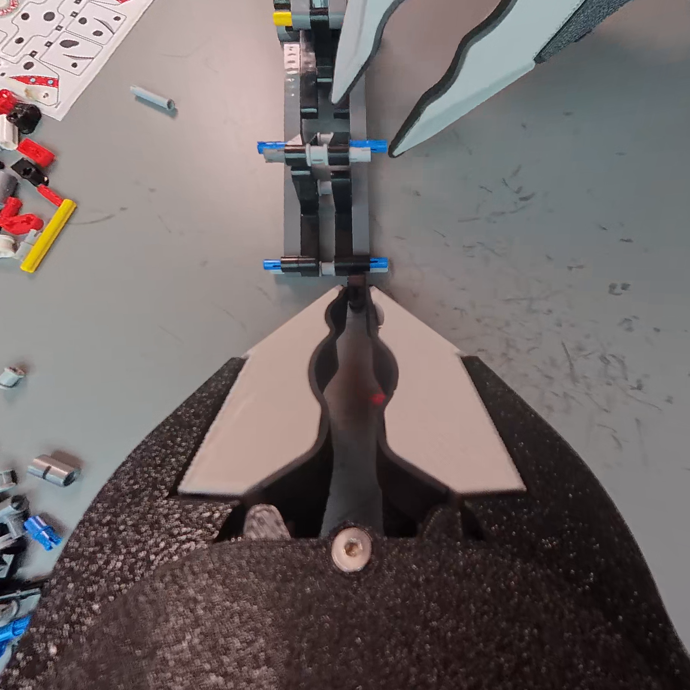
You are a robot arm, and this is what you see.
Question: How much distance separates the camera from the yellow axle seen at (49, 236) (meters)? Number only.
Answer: 0.171

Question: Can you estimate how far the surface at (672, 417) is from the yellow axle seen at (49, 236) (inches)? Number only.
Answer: 11.8

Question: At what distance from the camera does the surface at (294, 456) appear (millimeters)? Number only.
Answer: 71

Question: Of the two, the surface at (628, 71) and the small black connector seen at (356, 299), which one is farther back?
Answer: surface at (628, 71)

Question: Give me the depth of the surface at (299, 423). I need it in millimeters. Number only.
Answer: 78

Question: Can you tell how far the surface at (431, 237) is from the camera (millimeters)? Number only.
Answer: 168

